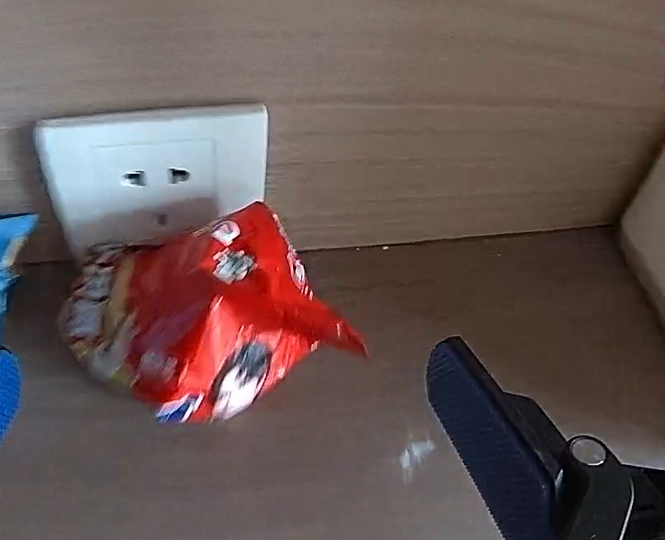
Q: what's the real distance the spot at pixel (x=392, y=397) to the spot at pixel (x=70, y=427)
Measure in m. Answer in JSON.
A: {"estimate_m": 0.129}
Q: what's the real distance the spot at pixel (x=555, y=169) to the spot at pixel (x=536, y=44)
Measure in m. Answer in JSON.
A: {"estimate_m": 0.077}
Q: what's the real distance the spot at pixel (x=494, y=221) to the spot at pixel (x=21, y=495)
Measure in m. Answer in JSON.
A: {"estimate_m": 0.250}
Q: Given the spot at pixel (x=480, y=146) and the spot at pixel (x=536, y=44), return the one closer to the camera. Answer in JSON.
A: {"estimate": "spot at pixel (x=536, y=44)"}
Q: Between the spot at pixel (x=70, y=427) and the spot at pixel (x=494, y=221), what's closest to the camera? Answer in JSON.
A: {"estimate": "spot at pixel (x=70, y=427)"}
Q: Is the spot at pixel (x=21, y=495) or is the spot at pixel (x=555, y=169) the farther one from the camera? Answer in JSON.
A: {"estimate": "spot at pixel (x=555, y=169)"}
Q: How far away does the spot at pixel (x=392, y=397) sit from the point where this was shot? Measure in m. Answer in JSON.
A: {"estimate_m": 0.204}
